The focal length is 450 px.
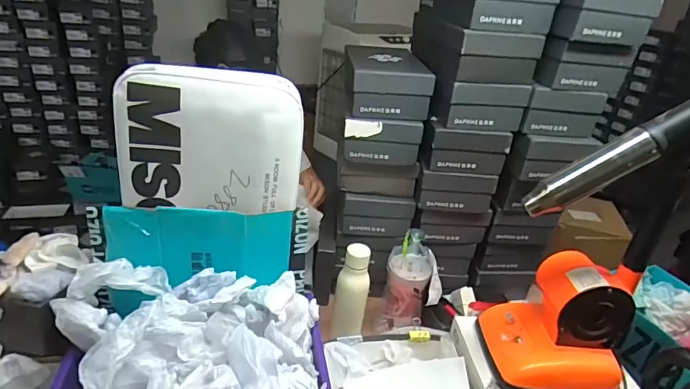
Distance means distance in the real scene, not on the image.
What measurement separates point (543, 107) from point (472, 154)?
15.7cm

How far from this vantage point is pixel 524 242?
41.64 inches

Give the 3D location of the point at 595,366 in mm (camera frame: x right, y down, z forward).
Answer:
(434, 298, 776)

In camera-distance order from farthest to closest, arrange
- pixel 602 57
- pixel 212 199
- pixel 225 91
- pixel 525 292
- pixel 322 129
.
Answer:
pixel 322 129 > pixel 525 292 > pixel 602 57 > pixel 212 199 > pixel 225 91

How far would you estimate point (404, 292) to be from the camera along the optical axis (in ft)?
3.065

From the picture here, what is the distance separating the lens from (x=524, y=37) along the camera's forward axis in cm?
80.8

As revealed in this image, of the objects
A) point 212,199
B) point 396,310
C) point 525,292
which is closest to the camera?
point 212,199

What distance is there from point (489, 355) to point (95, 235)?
2.366ft

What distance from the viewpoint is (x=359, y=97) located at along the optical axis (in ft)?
2.895

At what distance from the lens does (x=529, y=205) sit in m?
0.669

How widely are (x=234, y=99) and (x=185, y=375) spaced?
1.360ft

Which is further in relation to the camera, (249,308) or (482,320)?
(482,320)

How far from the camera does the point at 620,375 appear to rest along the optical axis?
2.577ft

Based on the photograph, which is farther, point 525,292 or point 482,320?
point 525,292

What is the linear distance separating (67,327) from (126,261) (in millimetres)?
127

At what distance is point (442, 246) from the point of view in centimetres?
104.6

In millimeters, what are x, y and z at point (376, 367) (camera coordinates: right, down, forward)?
(64, 347, 898)

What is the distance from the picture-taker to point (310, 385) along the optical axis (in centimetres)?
66.5

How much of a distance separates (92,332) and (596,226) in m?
1.631

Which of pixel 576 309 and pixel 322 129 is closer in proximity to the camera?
pixel 576 309

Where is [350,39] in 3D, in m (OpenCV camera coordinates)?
(0.026, -0.791, 2.293)

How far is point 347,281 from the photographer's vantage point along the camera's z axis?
2.972 ft

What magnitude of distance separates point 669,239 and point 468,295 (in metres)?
1.326
